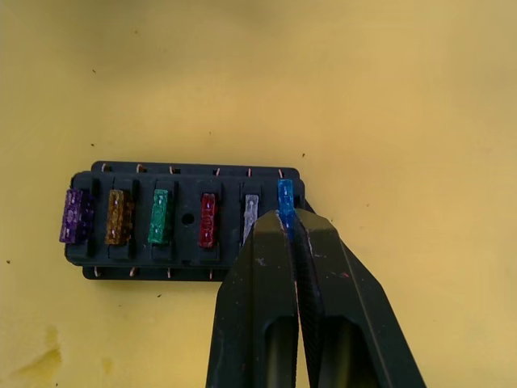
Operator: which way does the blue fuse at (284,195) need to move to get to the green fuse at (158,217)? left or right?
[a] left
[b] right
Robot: a
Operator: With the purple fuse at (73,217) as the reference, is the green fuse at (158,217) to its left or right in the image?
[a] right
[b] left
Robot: a
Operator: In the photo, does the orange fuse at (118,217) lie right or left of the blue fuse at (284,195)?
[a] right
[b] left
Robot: b
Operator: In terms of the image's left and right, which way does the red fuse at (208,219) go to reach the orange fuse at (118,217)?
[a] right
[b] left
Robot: b
